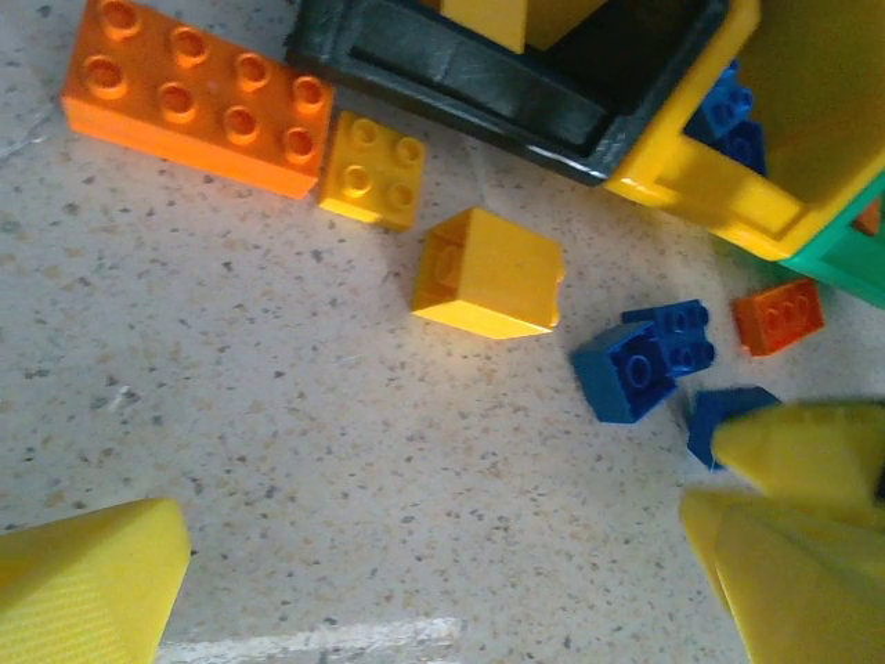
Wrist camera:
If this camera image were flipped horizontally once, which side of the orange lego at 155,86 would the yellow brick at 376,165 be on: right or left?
left
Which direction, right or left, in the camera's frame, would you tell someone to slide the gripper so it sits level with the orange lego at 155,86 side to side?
left
